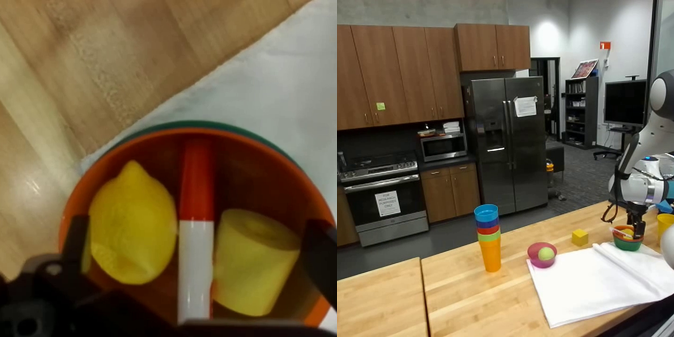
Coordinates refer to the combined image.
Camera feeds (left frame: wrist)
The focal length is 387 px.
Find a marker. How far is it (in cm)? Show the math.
Pixel: (195, 264)
Edges: (178, 232), (214, 233)
Apparent span = sqrt((214 - 178)^2 + (233 - 232)^2) = 36 px
True span: about 1.6 cm
Distance = focal length * true span / apparent span = 387 * 1.6 / 36 = 17.2 cm
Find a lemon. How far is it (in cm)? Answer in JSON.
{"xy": [133, 224], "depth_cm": 16.9}
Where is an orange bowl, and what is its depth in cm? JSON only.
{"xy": [243, 164], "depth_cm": 18.4}
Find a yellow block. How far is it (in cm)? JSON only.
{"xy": [259, 269], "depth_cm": 16.9}
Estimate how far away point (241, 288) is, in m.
0.175
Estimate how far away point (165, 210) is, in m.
0.174
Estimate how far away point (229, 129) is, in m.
0.184
